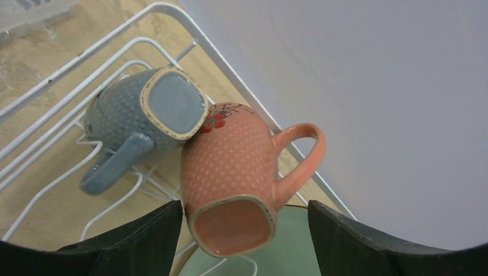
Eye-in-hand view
**Picture the gripper moving 0.07 meters forward the way it points: would its fingertips end up short of the dish rack at <11, 172>? True or false?**
False

**To get to the dish rack at <11, 172> in this view, which way must the mug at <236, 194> slide, left or right?**
Left

